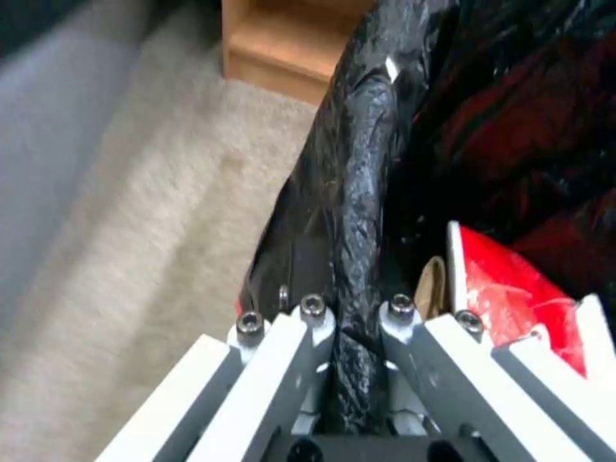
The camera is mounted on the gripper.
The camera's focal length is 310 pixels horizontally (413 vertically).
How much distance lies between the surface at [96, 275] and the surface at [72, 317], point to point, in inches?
2.0 inches
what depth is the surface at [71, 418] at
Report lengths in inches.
13.4 inches
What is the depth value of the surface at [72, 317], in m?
0.395 metres
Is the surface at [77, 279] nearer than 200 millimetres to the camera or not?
no
